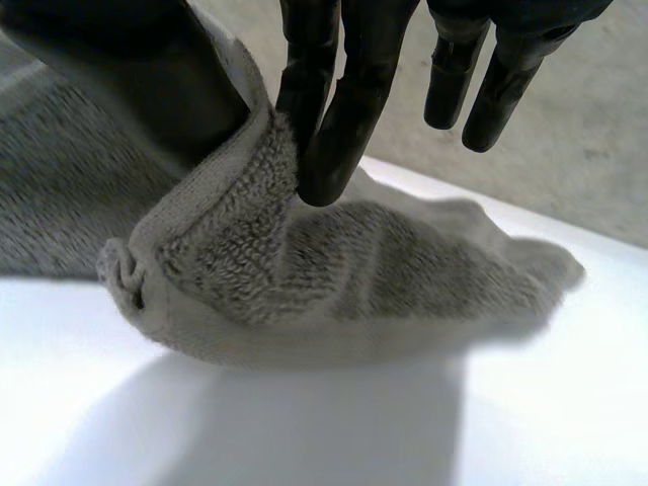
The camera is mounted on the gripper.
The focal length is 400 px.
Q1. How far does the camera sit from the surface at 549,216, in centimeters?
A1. 61.8 centimeters.

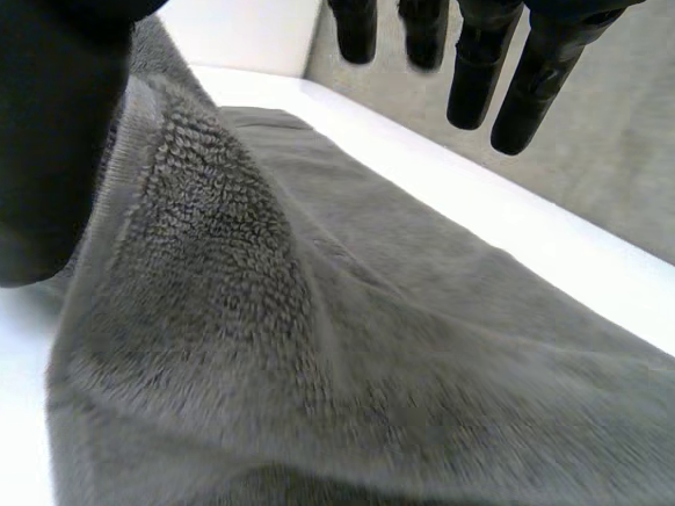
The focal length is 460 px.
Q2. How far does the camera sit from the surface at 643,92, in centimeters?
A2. 55.4 centimeters.

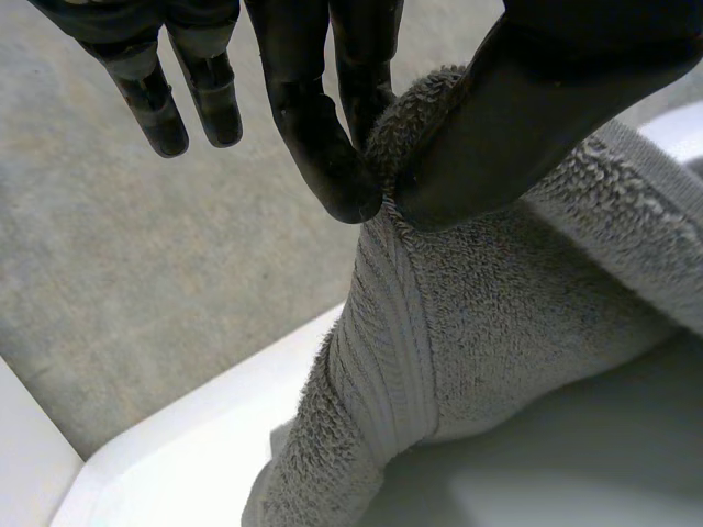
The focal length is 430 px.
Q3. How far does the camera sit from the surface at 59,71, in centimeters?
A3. 56.4 centimeters.

